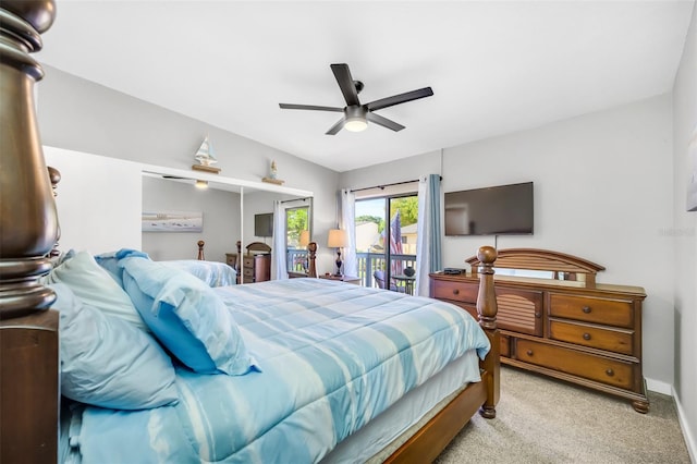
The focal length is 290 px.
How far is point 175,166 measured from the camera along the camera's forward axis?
10.4 ft

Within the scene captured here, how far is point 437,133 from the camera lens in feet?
11.2

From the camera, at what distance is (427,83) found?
246 cm

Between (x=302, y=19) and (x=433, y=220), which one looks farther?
(x=433, y=220)

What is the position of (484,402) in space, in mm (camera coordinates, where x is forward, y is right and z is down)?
(2006, 950, 1194)

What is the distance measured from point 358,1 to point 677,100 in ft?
8.32

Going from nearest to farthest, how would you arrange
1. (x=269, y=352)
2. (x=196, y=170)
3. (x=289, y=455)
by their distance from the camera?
(x=289, y=455), (x=269, y=352), (x=196, y=170)

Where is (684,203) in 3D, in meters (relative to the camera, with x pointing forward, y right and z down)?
(2.00, 2.34, -0.20)

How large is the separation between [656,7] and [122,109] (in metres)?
4.14

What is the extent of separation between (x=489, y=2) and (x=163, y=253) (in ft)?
11.7

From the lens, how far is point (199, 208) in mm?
3480

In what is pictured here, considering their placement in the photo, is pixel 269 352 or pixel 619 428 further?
pixel 619 428

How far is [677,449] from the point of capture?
5.78 feet

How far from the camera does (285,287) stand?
2578mm

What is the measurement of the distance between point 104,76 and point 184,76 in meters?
0.72

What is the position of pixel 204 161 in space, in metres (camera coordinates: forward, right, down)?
(3.33, -1.68, -0.82)

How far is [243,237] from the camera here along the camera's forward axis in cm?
385

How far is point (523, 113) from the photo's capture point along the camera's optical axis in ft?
9.42

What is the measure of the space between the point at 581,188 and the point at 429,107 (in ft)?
5.57

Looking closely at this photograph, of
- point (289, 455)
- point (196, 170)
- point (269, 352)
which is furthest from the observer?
point (196, 170)

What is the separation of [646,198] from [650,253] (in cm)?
48

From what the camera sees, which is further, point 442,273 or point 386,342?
point 442,273

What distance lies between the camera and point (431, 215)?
3.85 metres
